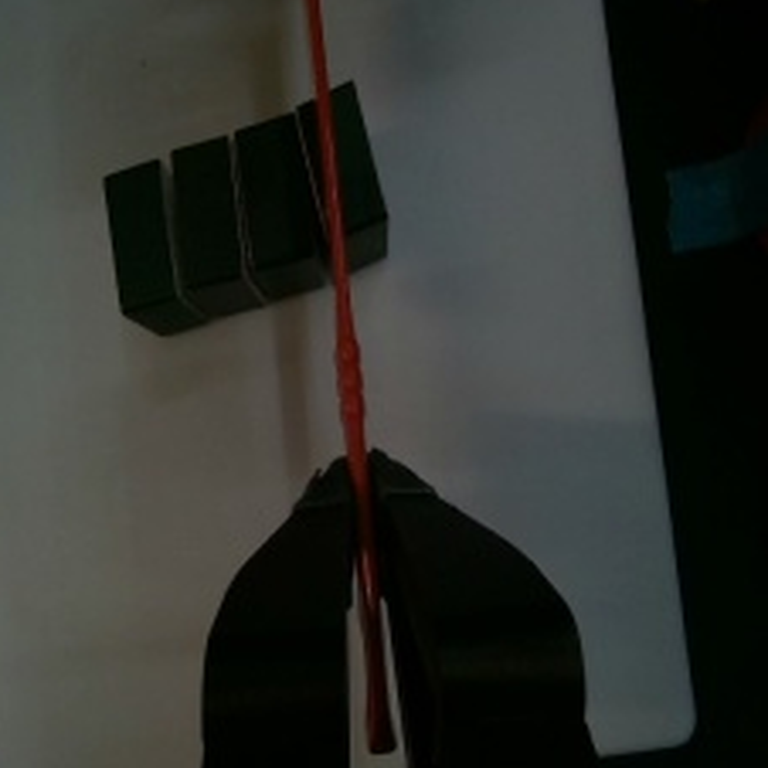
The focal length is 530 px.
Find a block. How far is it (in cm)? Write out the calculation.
Pixel: (147, 280)
Opposite edges: (115, 260), (171, 245)
Size in pixels = √((171 - 115)² + (260 - 245)²) = 58 px
Real size ≈ 1.7 cm
Depth = focal length · real size / size in pixels = 530 · 1.7 / 58 = 15.5 cm
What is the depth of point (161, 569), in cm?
19.3
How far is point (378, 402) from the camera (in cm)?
19.0
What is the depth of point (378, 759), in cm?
18.6
